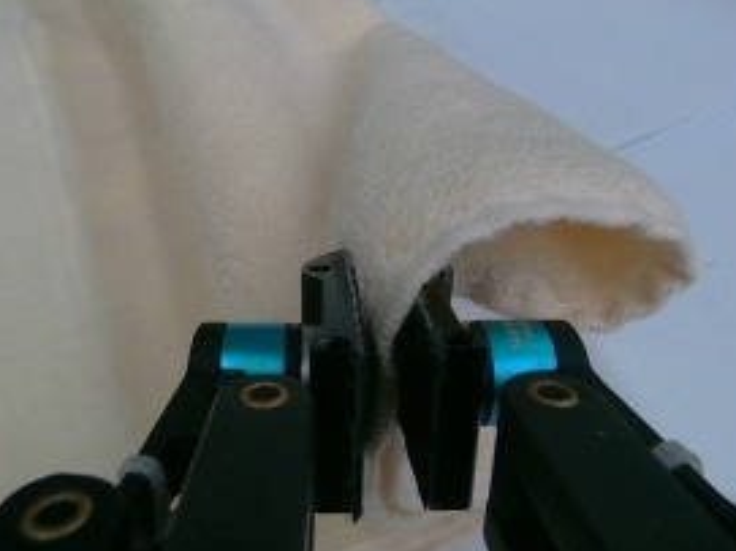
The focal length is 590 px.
Pixel <308, 432> — depth? I need it in mm. Leave out the unit.
Answer:
64
Okay, pixel <702, 131> versus pixel <585, 430>: which one's closer to the camera?
Answer:
pixel <585, 430>
How far off is pixel <9, 63> from whoever took this picture? I need it in mm. Leave out the unit.
Answer:
271
What distance is there between pixel <585, 430> and pixel <139, 270>? I need it in mm. Leave out the unit.
Answer:
179
How far does the camera sit from pixel <139, 270>? I need it in mm. Leave out the unit.
Answer:
209
Checking: how far is pixel <511, 517> from my camera right now? I need it in mm. Leave out the unit.
Answer:
73
Give an estimate of the distance between pixel <427, 33> and pixel <702, 131>. I need it in mm. Leave out the unit.
Answer:
128
what depth is pixel <427, 33> at
I need it in mm. Leave out the unit.
Answer:
292
